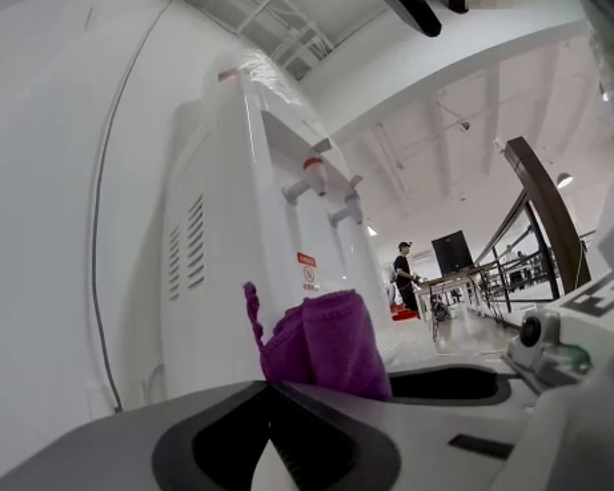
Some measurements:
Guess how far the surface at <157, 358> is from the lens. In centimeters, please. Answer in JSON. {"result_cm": 23.6}
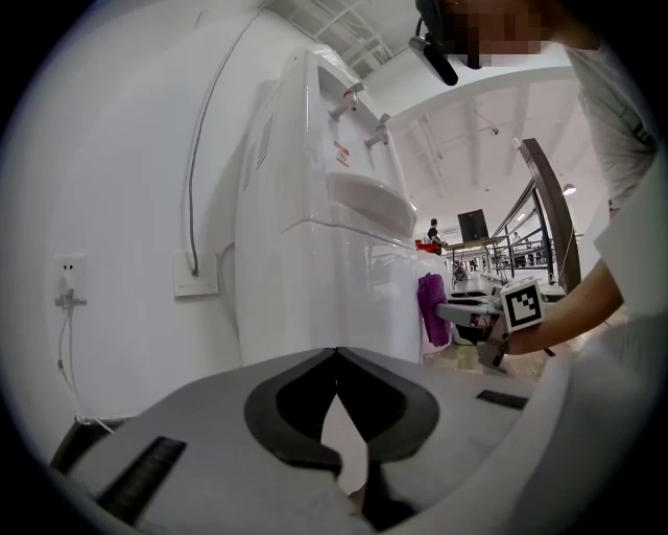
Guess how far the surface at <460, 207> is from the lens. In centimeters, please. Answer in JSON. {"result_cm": 487.5}
